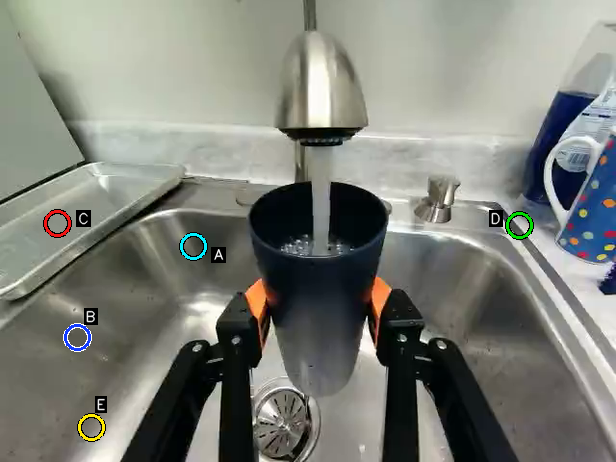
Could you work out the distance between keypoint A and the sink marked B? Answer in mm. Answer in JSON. {"result_mm": 187}
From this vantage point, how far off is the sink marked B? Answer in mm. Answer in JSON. {"result_mm": 286}
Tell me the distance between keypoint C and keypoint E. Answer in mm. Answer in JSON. {"result_mm": 297}
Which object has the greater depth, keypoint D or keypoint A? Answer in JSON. {"result": "keypoint A"}
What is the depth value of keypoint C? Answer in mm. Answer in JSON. {"result_mm": 341}
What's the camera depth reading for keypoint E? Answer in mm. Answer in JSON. {"result_mm": 299}
